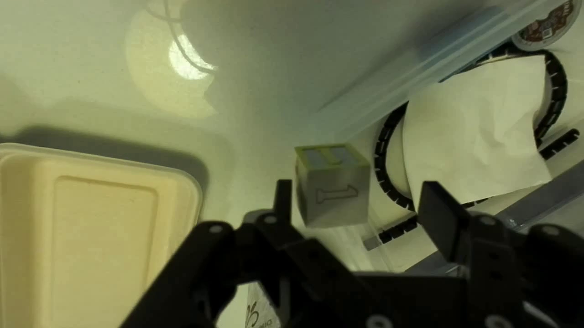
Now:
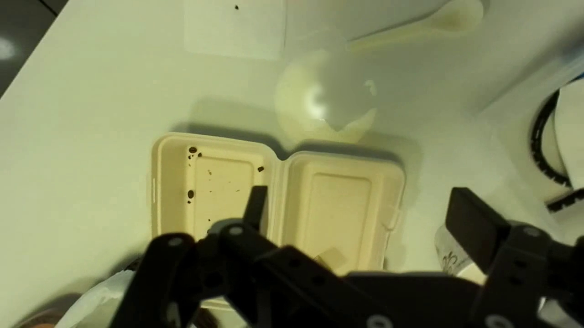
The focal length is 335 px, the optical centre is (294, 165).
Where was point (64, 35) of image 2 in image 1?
out of view
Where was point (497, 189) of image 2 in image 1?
hidden
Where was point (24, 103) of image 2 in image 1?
out of view
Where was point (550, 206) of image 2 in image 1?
[381, 234]
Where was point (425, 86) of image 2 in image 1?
[241, 58]
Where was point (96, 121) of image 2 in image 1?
out of view
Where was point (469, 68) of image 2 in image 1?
[306, 41]
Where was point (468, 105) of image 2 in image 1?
[301, 96]
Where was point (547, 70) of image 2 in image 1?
[402, 64]
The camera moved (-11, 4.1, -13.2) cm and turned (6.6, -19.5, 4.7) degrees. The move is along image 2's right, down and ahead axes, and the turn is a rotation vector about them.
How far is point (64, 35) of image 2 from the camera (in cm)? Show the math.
Match in image 1: out of view, so can't triangulate
Depth by eye ≈ 43.4 cm
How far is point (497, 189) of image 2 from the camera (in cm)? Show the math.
Match in image 1: hidden, so can't triangulate
Depth by eye ≈ 41.3 cm
